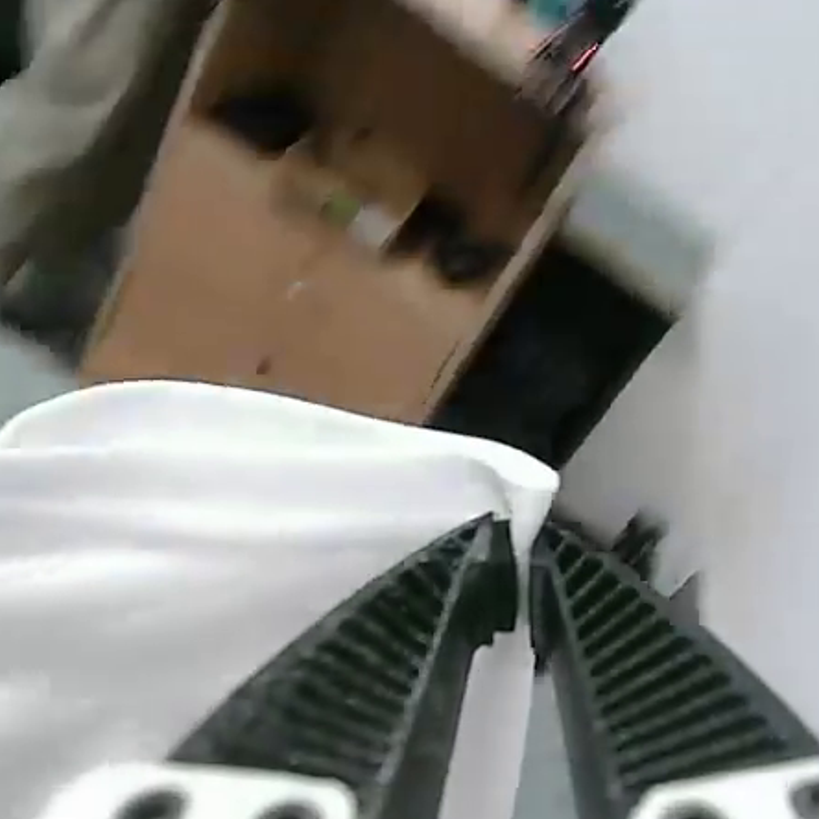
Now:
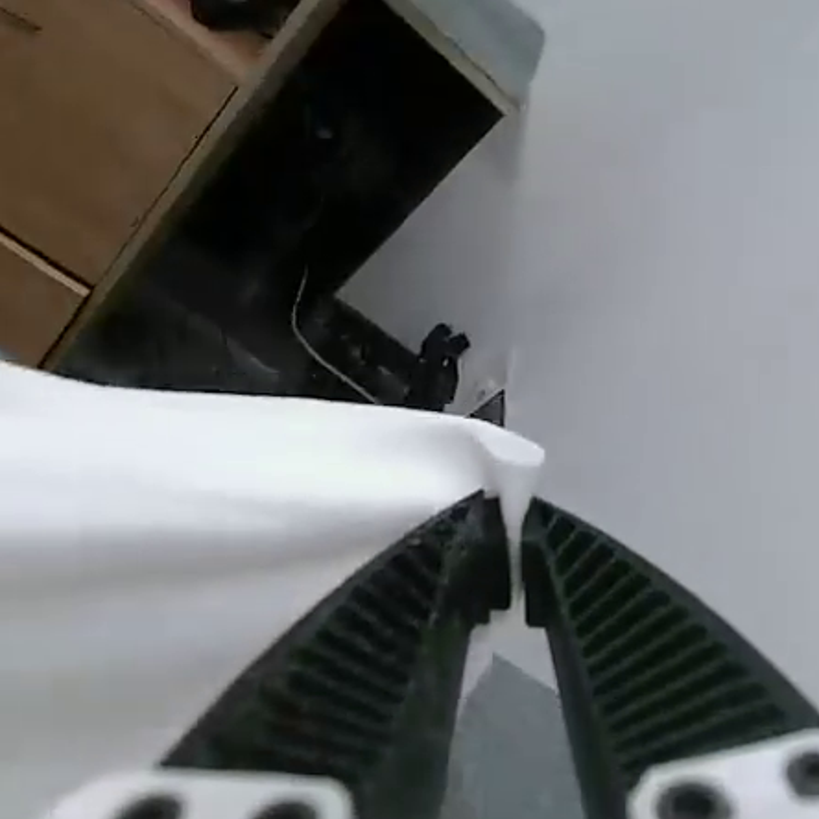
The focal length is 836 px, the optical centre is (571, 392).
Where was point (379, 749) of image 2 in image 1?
on the gripper
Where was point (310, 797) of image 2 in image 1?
on the gripper
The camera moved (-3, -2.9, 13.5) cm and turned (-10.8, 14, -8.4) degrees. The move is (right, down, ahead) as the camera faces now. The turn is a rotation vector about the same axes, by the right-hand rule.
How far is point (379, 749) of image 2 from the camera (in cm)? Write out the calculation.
Match in image 1: it moves with the camera, so can't triangulate
Depth ≈ 8.3 cm
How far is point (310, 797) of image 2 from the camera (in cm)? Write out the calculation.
Match in image 1: it moves with the camera, so can't triangulate
Depth ≈ 7.2 cm
